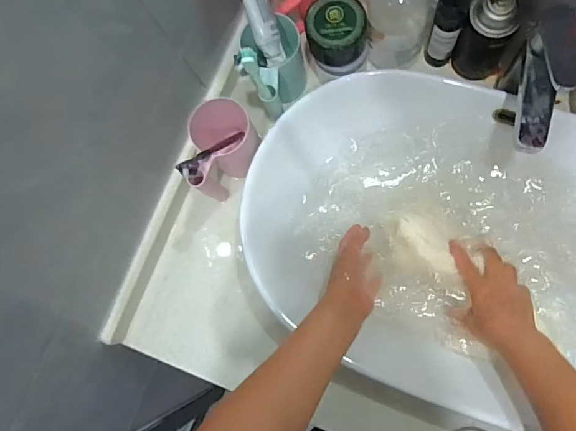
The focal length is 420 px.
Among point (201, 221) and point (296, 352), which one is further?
point (201, 221)

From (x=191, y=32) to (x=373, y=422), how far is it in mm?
543

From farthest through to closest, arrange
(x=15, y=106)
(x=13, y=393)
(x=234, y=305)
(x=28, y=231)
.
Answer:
(x=234, y=305) > (x=13, y=393) > (x=28, y=231) > (x=15, y=106)

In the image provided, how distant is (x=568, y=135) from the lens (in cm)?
52.3

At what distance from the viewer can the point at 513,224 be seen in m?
0.554

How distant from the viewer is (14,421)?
47.7 cm

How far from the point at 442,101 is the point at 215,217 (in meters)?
0.353

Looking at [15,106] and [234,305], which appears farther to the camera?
[234,305]

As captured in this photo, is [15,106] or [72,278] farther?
[72,278]

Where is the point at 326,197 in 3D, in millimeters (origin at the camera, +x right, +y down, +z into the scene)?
(57, -25, 603)

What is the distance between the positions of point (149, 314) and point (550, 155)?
58.6cm

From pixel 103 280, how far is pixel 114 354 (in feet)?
0.450

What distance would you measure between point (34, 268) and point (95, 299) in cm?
11.2

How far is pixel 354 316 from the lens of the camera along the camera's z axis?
0.449 metres

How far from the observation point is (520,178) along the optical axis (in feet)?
1.808

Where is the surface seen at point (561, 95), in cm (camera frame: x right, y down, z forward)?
(38.5, -16.9, 56.8)

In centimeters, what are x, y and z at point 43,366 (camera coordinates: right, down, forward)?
(-27.1, 17.0, 49.0)

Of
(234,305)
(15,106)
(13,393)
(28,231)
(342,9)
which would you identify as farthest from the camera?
(234,305)

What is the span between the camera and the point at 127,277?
0.580 m

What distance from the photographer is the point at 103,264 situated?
1.761 ft

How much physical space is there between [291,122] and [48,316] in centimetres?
36.8

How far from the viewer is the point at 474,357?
1.727 ft

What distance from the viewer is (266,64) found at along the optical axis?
0.558 m
